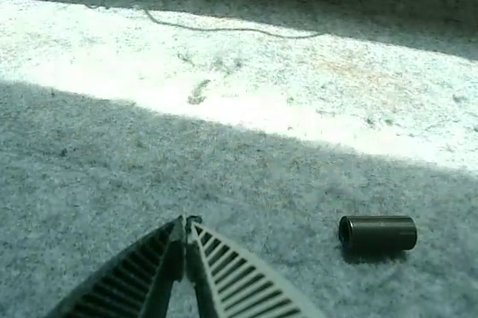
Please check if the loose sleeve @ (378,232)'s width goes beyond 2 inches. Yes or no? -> No
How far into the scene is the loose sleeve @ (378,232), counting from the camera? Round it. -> 8 inches
